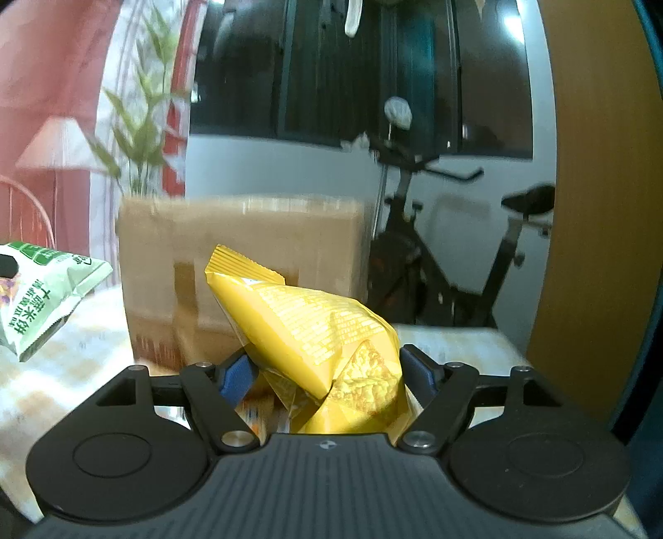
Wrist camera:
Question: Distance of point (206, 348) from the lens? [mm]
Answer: Approximately 307 millimeters

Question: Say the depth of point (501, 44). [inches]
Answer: Approximately 42.6 inches

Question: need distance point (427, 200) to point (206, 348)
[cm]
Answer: Approximately 146.7 centimeters

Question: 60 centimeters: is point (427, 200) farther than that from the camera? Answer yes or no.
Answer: Yes

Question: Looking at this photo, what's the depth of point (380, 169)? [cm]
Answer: Approximately 175.4 centimeters

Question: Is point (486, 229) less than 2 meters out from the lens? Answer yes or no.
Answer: Yes

